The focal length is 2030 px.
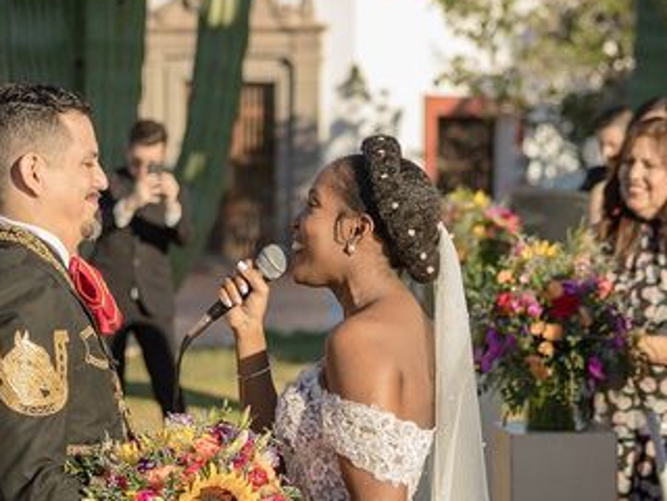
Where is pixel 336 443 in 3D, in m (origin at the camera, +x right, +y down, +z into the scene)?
(0.01, 0.41, 4.35)

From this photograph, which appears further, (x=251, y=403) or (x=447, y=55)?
(x=447, y=55)

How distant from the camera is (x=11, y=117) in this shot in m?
4.06

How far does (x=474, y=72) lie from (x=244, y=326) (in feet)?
99.5

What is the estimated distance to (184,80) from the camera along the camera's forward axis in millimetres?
35677

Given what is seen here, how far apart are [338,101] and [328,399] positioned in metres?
32.4

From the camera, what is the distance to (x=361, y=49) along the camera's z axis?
36.5 meters

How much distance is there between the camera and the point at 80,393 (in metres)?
3.96

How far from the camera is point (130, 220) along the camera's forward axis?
1213 cm

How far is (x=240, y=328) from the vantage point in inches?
184

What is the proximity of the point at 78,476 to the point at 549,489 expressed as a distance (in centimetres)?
367

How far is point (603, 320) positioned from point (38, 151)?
11.8ft

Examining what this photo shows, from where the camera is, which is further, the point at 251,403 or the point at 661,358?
the point at 661,358

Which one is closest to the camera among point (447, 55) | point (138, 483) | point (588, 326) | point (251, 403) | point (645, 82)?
point (138, 483)

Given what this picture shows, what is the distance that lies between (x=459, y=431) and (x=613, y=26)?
90.4 feet

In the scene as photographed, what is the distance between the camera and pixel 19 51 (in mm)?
16975

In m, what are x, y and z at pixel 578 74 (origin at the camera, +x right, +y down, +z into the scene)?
(3.88, -2.79, 32.19)

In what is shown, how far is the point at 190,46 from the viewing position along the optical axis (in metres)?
35.9

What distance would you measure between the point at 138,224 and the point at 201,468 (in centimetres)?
854

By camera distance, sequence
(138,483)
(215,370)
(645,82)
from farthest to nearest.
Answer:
1. (215,370)
2. (645,82)
3. (138,483)

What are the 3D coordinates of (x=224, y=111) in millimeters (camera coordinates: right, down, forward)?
(-978, -1239, 18177)

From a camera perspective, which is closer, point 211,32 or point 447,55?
point 211,32

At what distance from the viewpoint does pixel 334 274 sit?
4515 millimetres
